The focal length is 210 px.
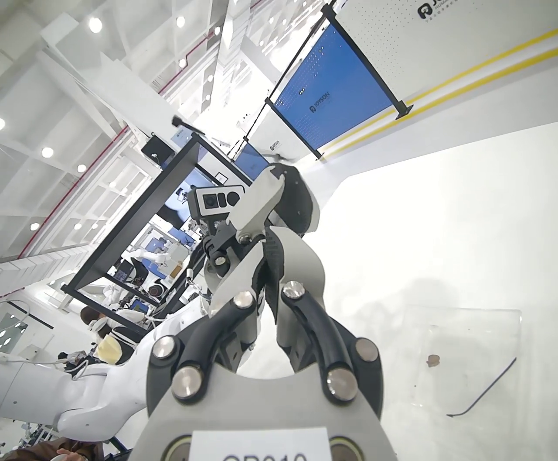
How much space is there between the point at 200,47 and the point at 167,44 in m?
0.71

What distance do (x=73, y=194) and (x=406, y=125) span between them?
494.4cm

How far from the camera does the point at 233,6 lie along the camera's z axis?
2.94 meters

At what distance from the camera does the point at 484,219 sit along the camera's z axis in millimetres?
247

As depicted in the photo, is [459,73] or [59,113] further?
[59,113]

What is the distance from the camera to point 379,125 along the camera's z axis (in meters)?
2.16

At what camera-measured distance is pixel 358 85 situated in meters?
2.00

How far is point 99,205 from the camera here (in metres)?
4.05

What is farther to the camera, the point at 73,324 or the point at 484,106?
the point at 73,324

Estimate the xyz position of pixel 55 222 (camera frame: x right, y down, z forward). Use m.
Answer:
(-3.774, -0.137, 3.326)

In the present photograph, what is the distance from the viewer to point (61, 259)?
365.4 cm

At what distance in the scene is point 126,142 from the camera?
355.7 centimetres

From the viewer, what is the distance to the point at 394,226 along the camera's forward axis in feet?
1.18

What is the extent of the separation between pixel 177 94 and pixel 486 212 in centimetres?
467.0

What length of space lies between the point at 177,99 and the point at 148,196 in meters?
4.12

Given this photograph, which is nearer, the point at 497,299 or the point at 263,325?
the point at 497,299

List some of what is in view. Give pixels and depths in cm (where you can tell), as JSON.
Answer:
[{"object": "black strip", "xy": [488, 389], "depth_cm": 15.8}, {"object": "clear plastic sheet", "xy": [471, 331]}]

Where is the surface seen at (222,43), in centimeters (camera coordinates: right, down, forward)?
(-96.7, -338.1, 353.3)
